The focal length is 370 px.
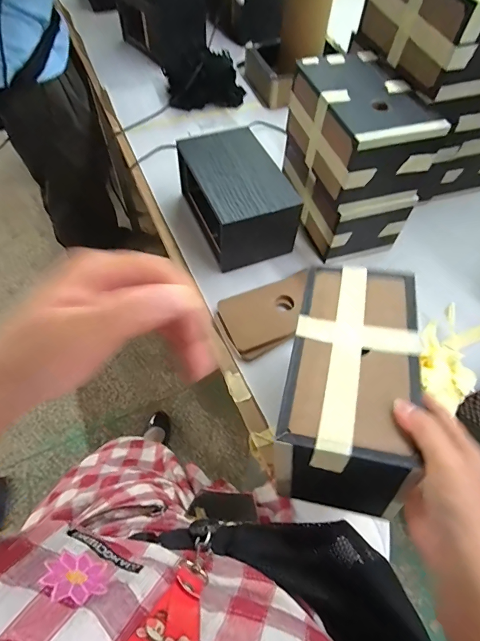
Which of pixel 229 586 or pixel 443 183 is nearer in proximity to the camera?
pixel 229 586

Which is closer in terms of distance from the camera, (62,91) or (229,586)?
(229,586)

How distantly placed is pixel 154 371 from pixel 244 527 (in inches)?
38.66

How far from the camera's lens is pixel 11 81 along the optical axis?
2.578 ft

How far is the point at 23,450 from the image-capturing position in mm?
1147

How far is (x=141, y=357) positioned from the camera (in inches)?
51.43

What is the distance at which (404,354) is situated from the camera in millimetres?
333

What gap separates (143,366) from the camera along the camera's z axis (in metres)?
1.290

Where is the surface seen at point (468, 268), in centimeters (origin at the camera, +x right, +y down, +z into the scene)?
(40.6, -9.3, 66.3)

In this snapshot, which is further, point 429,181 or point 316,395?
point 429,181

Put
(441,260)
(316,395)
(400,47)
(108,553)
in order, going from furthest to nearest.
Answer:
(441,260) > (400,47) > (316,395) > (108,553)

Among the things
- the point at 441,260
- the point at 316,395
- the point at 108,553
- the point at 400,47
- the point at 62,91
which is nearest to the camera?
the point at 108,553

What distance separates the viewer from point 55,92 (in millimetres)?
857

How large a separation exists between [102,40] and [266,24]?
1.527ft

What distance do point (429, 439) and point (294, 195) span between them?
0.408m

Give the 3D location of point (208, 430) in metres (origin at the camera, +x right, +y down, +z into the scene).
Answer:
(-0.099, 0.349, 1.187)

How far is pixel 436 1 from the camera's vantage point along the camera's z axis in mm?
476

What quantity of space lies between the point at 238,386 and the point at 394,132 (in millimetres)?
385

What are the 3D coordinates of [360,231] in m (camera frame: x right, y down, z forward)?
(0.194, -0.143, 0.601)

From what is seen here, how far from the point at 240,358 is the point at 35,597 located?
1.222 feet

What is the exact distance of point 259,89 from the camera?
2.917 feet

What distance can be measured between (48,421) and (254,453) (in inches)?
37.73

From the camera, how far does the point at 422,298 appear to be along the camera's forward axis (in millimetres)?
580
